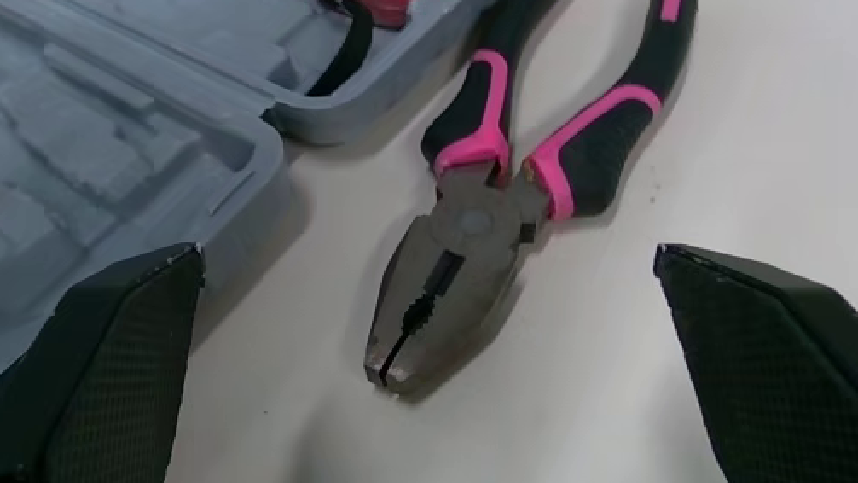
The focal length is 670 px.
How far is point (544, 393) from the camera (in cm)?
14.3
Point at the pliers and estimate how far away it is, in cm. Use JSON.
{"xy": [452, 265], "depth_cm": 15.5}
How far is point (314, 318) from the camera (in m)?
0.163
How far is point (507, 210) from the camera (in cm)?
16.2
